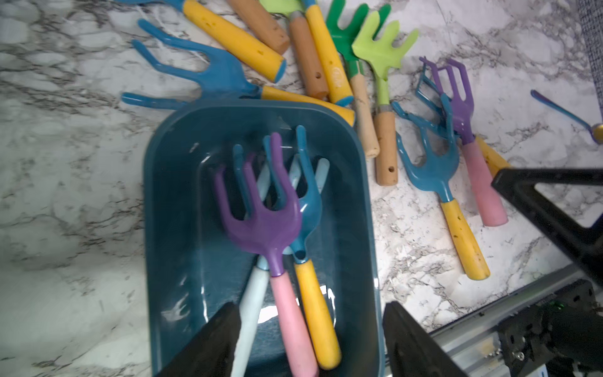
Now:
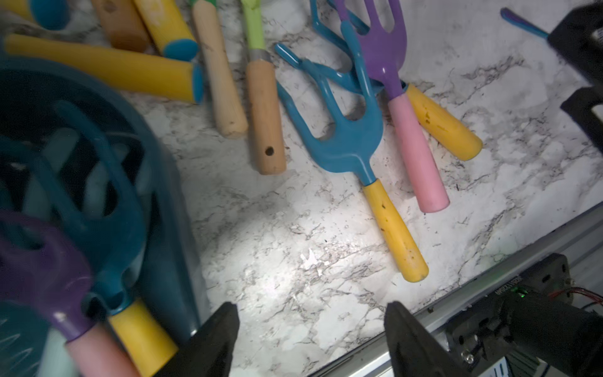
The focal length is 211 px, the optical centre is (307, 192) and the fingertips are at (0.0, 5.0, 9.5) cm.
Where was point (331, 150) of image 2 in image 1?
[423, 174]
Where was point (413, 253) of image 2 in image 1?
[480, 256]
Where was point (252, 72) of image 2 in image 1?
[383, 118]
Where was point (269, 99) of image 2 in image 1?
[392, 136]
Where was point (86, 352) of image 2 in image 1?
[282, 286]
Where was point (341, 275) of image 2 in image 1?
[422, 269]
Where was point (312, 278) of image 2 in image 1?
[403, 268]
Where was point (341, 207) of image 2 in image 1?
[425, 216]
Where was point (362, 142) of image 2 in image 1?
[444, 171]
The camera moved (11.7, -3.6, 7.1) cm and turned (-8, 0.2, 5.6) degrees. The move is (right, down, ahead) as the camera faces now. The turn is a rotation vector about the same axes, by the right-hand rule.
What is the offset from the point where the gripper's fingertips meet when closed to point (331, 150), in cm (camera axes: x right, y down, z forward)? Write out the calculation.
Same point in image 1: (423, 174)
Lens distortion: small
Corrected for the turn = (423, 174) rotated by (8, -0.2, -5.6) degrees = (421, 132)
Parallax in x = 421 - 331 = 90 px
Pixels from centre = 421 - 307 = 114 px
Depth = (focal length · move right - pixels from centre · move ahead) / parallax = (211 · 11.7 - 114 · 7.1) / 90 = (2468.7 - 809.4) / 90 = 1659.3 / 90 = 18.4 cm
Right of the camera ≈ 2.1 cm
Down from the camera ≈ -3.4 cm
From the fingertips = (right, down, depth) - fingertips = (2.1, -3.4, 18.4) - (0.0, 5.0, 9.5) = (2.1, -8.4, 8.9) cm
Is that point where the fingertips would close? no
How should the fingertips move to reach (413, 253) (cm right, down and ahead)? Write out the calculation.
Same point in image 1: (480, 256)
Lens distortion: small
Corrected for the turn = (480, 256) rotated by (8, -0.2, -5.6) degrees = (478, 208)
Parallax in x = 478 - 413 = 65 px
Pixels from centre = 478 - 307 = 171 px
Depth = (focal length · move right - pixels from centre · move ahead) / parallax = (211 · 11.7 - 171 · 7.1) / 65 = (2468.7 - 1214.1) / 65 = 1254.6 / 65 = 19.3 cm
Right of the camera ≈ 9.7 cm
Down from the camera ≈ 5.3 cm
From the fingertips = (right, down, depth) - fingertips = (9.7, 5.3, 19.3) - (0.0, 5.0, 9.5) = (9.7, 0.3, 9.8) cm
Is that point where the fingertips would close? no
